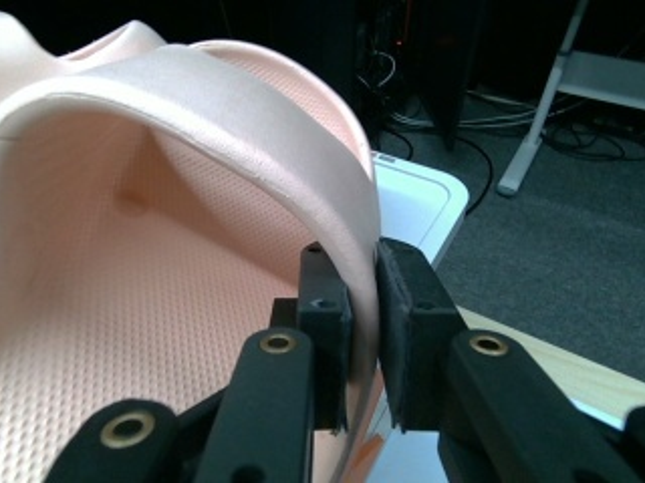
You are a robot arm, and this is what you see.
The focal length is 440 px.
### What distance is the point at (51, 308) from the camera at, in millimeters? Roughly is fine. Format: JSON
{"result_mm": 138}

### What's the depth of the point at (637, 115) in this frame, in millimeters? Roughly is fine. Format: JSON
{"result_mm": 1860}

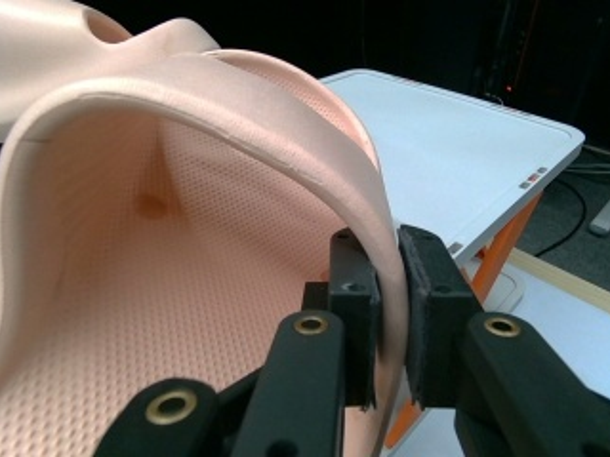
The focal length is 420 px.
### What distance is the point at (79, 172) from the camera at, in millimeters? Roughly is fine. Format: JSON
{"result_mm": 112}

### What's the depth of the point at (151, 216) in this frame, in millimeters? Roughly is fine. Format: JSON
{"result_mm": 164}

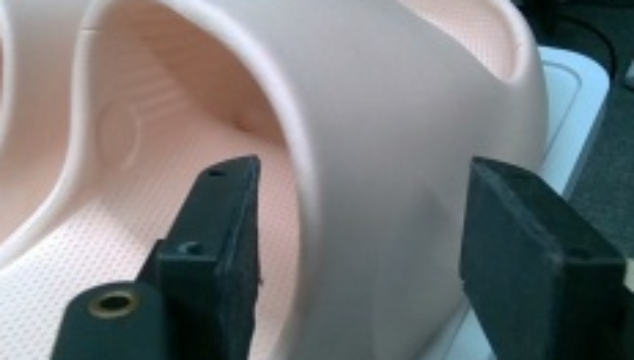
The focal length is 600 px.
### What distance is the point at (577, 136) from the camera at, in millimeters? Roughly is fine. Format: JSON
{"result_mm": 197}

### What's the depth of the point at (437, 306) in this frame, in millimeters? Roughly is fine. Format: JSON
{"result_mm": 145}

